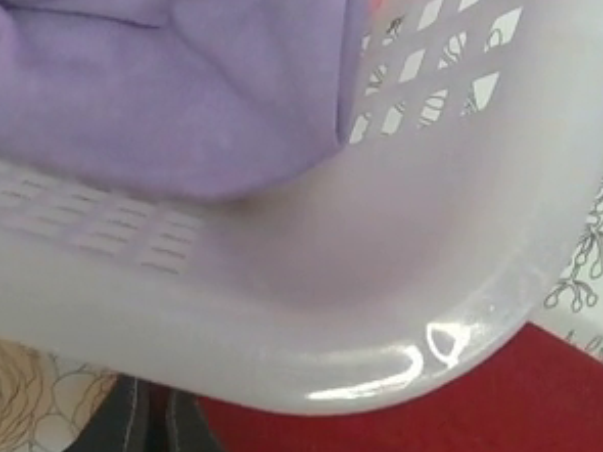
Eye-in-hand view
distance from camera to pixel 95,291	4.2 inches
measured distance pixel 422,125 to pixel 99,266	2.4 inches
estimated depth of pixel 411,332	4.4 inches
more distant: pixel 99,266 or pixel 193,172	Pixel 193,172
pixel 450,428 depth from viewpoint	8.4 inches
closer to viewer pixel 223,31 vs pixel 422,125	Pixel 422,125
direct distance pixel 411,332–pixel 95,291	1.7 inches
